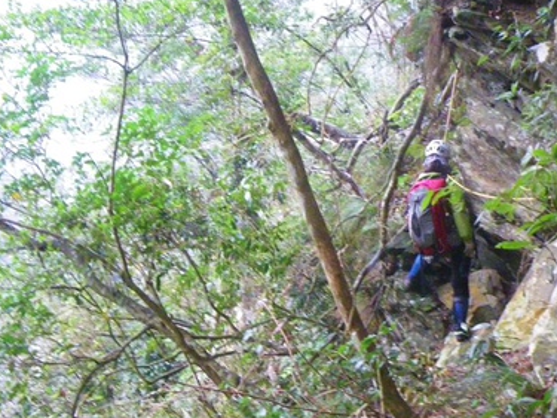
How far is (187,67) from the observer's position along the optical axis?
9.55 meters

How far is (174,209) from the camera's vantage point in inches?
235

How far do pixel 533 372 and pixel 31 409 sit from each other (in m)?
4.19

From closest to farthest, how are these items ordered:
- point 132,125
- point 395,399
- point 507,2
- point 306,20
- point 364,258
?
point 395,399 < point 132,125 < point 507,2 < point 364,258 < point 306,20

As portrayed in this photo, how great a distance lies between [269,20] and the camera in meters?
8.40

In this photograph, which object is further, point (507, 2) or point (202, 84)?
point (202, 84)

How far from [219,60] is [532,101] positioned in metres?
3.57

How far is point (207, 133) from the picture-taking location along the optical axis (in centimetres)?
821

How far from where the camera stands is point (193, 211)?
613 centimetres

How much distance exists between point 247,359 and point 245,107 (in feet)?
12.3

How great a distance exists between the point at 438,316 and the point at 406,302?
394mm

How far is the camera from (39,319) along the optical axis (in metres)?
5.95

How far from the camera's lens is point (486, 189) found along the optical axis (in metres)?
7.20

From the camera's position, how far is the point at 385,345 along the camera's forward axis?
561cm

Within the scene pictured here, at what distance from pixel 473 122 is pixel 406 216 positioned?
1249 mm

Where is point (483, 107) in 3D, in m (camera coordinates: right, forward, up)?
(2.02, 7.09, 1.00)

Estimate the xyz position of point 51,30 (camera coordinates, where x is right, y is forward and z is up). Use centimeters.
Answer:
(-213, 719, 168)

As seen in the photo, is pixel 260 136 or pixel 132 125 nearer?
pixel 132 125

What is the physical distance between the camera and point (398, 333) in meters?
7.18

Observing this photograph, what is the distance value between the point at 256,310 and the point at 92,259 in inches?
66.2

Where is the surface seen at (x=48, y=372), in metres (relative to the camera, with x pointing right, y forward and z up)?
(-1.91, 6.20, -1.36)

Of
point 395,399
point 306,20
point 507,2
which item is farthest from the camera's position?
point 306,20

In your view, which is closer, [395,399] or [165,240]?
[395,399]
